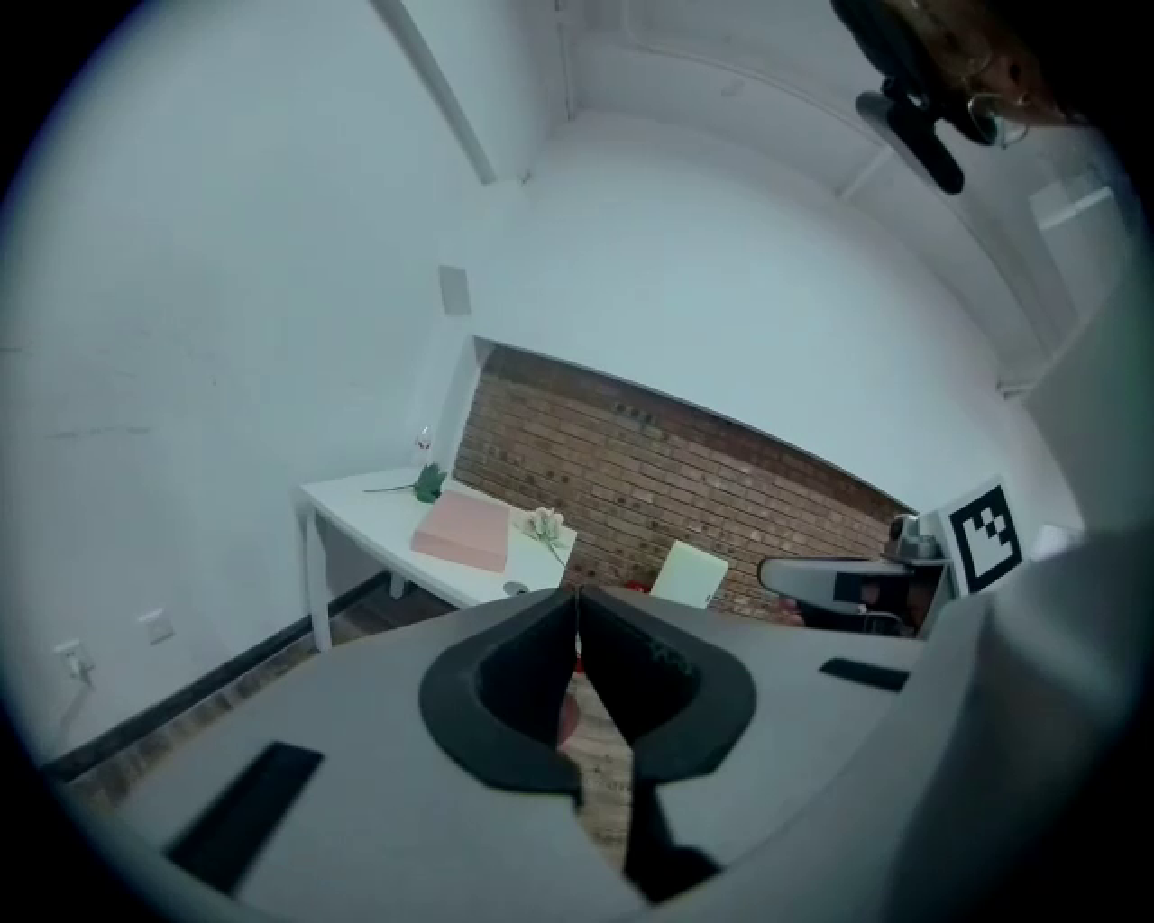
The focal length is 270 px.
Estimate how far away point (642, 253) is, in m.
1.06
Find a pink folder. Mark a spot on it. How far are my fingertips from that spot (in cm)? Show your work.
Where the fingertips would meet: at (595, 583), depth ≈ 11.0 cm
Pink folder: at (464, 529), depth ≈ 70.6 cm
Ahead = object depth - fingertip depth = 70.6 - 11.0 = 59.6 cm
Right of the fingertips ≈ -31.7 cm
Down from the fingertips ≈ 14.3 cm
Total distance = √(ahead² + right² + down²) = √(59.6² + (-31.7)² + 14.3²) = 69.0 cm
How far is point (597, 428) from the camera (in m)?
1.30
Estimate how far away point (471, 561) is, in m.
0.65
